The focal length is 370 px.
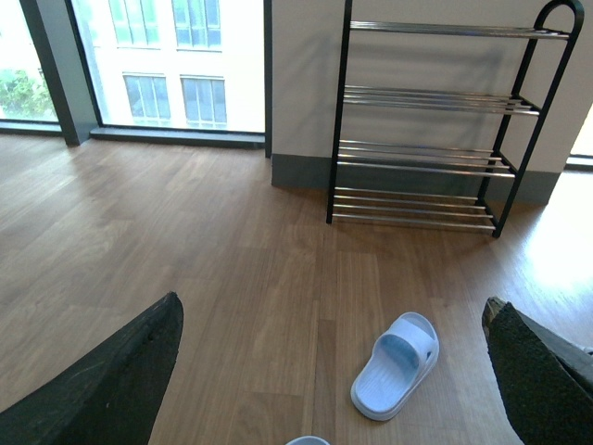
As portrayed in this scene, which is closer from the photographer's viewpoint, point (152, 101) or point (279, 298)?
point (279, 298)

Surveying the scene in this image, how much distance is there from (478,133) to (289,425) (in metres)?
0.954

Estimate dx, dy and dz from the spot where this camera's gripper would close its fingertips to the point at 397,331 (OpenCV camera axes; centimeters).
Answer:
(17.5, 16.6, 56.3)

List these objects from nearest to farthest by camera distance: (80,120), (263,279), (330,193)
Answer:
(263,279)
(330,193)
(80,120)

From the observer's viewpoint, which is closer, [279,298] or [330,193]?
[279,298]

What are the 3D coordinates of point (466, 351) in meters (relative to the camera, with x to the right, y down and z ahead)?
(0.332, 0.242, 0.713)

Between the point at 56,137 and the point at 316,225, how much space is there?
1422 mm

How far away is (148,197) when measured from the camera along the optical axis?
1233 mm

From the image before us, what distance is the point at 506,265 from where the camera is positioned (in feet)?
3.026

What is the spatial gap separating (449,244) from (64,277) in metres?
0.983

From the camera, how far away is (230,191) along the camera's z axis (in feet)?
4.135

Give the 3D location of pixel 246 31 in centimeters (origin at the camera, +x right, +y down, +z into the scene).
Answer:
(-20.4, -80.3, 151.4)

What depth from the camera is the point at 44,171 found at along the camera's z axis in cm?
141.0

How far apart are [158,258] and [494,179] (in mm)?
1041

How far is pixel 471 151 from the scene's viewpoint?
1.114 metres

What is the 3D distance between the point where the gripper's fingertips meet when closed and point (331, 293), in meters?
0.755

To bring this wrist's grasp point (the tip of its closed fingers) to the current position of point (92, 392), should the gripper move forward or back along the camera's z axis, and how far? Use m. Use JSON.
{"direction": "back", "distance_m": 0.037}

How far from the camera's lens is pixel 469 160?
3.704ft

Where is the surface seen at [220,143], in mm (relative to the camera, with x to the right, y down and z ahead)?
(-327, -363, 1601)

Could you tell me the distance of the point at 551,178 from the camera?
3.775 feet

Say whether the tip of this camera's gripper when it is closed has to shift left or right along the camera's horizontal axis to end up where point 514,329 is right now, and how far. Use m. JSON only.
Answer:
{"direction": "right", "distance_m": 0.042}

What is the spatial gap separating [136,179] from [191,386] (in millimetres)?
916

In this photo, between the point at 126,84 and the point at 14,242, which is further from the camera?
the point at 126,84

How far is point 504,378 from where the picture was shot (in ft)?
0.288

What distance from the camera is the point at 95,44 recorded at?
1.608 m

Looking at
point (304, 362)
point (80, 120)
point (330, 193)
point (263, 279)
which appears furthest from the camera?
point (80, 120)

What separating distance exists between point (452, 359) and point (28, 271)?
0.994 m
